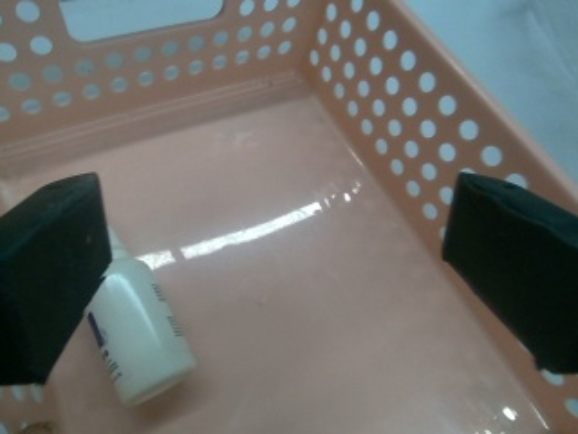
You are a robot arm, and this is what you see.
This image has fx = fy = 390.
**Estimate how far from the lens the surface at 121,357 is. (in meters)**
It's about 0.136 m away.

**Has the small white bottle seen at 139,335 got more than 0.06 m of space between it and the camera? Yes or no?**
yes

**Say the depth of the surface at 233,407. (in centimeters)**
Maybe 16.4 cm.

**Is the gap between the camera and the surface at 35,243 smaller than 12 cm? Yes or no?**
yes

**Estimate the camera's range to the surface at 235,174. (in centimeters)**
Somewhere near 21.9 cm.

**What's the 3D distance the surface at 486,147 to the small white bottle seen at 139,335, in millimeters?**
Estimated: 160 mm.

